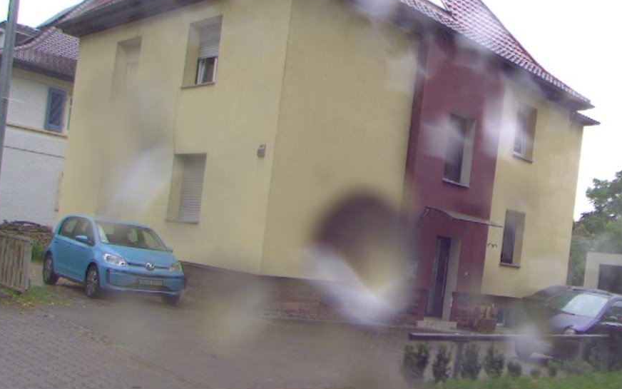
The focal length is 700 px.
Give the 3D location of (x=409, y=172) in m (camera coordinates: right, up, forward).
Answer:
(2.29, 0.52, 16.44)

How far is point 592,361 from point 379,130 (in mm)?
6963

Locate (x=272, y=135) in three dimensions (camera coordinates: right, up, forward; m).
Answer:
(-0.71, 1.11, 14.52)

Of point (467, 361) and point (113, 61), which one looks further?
point (113, 61)

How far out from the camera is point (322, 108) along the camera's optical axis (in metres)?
15.1

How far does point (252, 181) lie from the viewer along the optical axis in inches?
584

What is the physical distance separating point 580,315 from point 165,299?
8291 mm

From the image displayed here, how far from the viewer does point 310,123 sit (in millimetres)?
14913

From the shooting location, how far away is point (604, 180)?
6082cm

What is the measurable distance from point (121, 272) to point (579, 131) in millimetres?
15650

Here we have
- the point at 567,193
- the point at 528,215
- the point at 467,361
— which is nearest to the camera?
the point at 467,361

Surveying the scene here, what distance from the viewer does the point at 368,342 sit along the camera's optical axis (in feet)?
40.0

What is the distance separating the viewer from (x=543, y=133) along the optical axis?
20.2 meters

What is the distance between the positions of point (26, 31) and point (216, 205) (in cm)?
1997

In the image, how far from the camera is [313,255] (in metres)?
15.0

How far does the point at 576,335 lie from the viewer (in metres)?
11.6

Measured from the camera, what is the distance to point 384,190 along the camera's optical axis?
1616cm

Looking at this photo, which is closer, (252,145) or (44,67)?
(252,145)

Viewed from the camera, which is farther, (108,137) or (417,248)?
(108,137)

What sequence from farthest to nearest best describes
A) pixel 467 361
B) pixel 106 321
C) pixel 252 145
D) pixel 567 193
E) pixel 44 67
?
pixel 44 67 > pixel 567 193 > pixel 252 145 > pixel 106 321 > pixel 467 361

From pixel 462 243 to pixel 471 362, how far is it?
9.23 meters

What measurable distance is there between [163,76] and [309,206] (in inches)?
225

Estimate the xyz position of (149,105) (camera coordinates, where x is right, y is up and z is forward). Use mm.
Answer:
(-3861, 2047, 18753)
